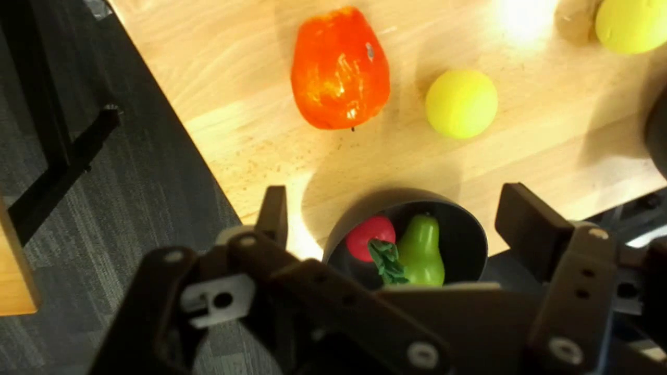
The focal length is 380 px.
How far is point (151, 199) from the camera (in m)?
1.131
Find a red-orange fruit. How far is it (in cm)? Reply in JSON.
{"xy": [341, 73], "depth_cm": 27.1}
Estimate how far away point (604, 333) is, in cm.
7.2
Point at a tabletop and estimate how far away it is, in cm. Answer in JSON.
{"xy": [234, 94], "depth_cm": 31.7}
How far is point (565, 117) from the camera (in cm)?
37.5
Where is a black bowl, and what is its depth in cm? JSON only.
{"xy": [464, 244], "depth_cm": 39.9}
